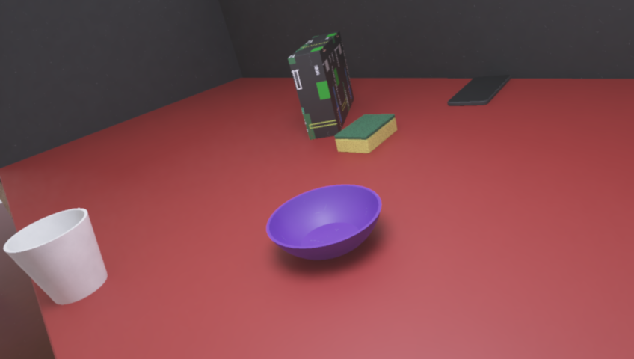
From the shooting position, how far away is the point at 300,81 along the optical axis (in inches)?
30.26

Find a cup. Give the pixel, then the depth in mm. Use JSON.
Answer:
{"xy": [60, 257], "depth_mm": 473}

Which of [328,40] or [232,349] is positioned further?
[328,40]

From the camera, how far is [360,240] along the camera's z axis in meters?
0.429

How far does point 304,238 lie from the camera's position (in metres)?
0.497

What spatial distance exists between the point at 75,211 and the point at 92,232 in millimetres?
44

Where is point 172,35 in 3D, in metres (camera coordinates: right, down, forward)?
(-0.513, -0.511, 1.514)

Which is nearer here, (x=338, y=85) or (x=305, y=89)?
(x=305, y=89)

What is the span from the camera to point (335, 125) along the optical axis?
2.605 ft

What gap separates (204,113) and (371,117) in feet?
2.231

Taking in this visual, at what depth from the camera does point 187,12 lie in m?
1.532

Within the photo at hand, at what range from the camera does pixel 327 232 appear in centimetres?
49.6

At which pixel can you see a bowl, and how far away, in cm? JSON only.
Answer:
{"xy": [325, 221], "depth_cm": 51.4}

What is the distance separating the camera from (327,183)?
624 millimetres

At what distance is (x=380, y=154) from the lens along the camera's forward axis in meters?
0.673

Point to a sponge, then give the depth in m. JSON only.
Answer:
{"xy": [365, 133], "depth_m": 0.685}

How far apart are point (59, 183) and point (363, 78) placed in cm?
79.4

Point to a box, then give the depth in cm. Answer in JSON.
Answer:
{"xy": [322, 84], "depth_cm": 76.4}

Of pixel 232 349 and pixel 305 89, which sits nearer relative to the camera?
pixel 232 349

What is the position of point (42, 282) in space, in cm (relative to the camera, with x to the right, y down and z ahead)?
(-31.0, 11.6, 48.2)

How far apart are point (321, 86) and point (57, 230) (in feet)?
1.528
